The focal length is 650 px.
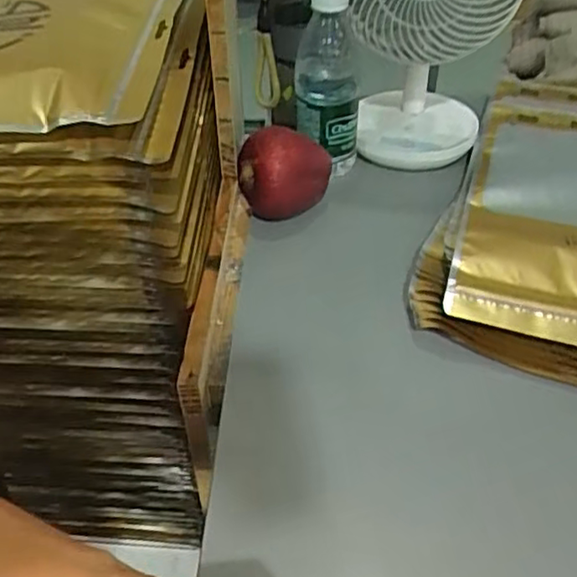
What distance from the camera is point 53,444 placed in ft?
2.036

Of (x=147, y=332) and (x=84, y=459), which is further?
(x=84, y=459)

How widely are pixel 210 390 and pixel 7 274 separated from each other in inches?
6.94

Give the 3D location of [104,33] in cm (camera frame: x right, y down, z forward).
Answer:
(-14.5, -20.0, 51.4)

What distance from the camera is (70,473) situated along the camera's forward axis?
25.58 inches

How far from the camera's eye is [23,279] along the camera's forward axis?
19.31 inches

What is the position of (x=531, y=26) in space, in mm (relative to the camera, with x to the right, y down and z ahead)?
(458, -494, 1238)

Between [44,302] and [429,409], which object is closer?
[429,409]

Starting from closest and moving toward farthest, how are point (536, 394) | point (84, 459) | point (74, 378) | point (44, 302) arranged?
point (536, 394)
point (44, 302)
point (74, 378)
point (84, 459)

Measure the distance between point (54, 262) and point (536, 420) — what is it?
1.168 feet

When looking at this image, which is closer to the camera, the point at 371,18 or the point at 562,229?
the point at 562,229

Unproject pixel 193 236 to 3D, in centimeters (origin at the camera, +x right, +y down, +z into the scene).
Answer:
(-7.3, -3.9, 49.5)

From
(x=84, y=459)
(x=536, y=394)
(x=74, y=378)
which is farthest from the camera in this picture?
(x=84, y=459)

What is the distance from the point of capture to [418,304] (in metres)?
0.479

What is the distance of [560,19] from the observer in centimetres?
120.2

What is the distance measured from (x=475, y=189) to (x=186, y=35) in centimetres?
28.2

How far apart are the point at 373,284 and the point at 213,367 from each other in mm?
142

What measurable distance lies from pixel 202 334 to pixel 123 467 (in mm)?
228

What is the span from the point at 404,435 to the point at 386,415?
0.059 feet

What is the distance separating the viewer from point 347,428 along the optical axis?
0.446m

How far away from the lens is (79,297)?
0.500 m

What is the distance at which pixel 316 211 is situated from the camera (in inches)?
23.89

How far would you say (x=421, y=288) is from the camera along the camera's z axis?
1.595ft
